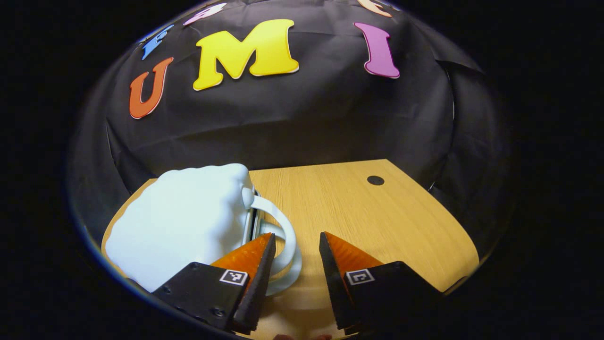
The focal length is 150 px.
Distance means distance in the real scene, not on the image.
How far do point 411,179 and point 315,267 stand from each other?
404 mm

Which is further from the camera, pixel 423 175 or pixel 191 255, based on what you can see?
pixel 423 175

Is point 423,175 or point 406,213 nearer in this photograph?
point 406,213

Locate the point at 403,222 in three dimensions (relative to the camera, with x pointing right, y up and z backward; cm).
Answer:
(21.9, -12.5, -25.0)

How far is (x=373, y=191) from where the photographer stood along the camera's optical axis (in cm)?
35.5

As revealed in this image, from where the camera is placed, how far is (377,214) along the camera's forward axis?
0.928ft

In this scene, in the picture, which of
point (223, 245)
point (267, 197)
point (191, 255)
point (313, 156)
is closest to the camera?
point (191, 255)

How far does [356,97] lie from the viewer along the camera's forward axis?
37.4cm

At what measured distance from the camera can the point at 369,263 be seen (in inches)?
3.16

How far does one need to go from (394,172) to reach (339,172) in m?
0.189

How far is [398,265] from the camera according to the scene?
6.5cm

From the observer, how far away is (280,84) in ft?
1.137

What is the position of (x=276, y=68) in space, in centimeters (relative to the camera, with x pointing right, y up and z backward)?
(-7.0, 32.5, -31.7)

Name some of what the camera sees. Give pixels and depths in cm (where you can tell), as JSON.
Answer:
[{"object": "wooden table", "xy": [377, 222], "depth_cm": 26.5}, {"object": "small white suitcase", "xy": [184, 222]}]

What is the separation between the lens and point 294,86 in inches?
13.90

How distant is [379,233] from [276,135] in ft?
1.295

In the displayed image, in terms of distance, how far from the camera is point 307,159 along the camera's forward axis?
49.0 cm

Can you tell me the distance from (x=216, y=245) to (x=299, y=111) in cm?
40.2
